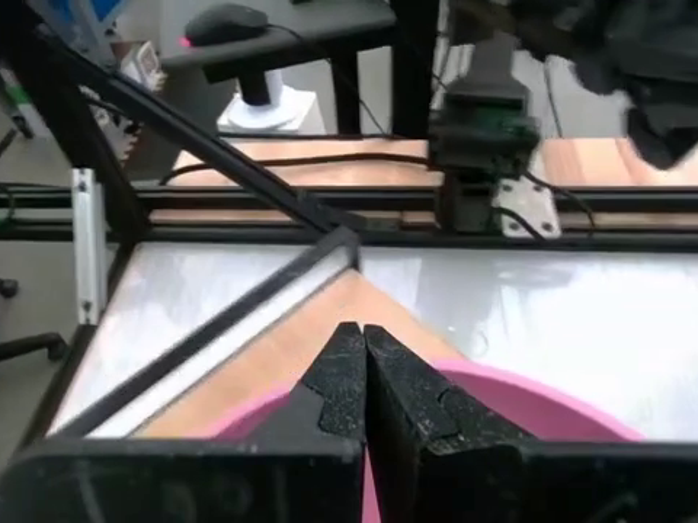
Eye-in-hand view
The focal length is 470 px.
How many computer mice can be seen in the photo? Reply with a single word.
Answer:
One
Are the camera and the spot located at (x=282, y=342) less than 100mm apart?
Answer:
No
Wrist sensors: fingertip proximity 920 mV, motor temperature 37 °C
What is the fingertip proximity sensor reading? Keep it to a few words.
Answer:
920 mV
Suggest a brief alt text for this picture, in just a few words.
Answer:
Black gripper over a pink bowl-like object
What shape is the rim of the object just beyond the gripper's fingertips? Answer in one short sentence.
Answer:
Its rim is curved and looks round.
